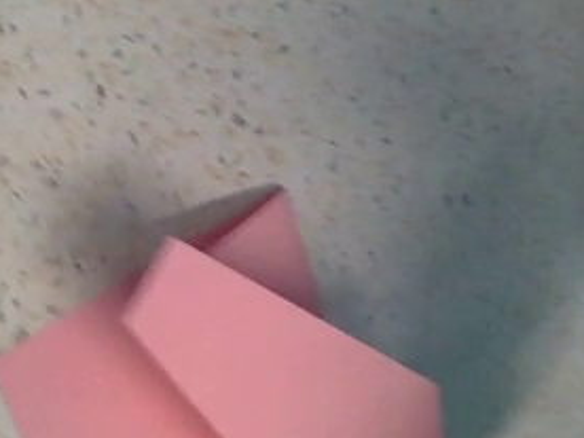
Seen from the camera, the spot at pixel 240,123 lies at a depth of 0.227 m.
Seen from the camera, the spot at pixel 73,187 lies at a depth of 0.189 m.
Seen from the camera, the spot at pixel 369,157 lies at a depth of 0.266 m.
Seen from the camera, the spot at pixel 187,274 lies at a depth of 0.190 m.
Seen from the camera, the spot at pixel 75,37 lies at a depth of 0.189 m.
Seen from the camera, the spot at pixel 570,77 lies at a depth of 0.364 m.
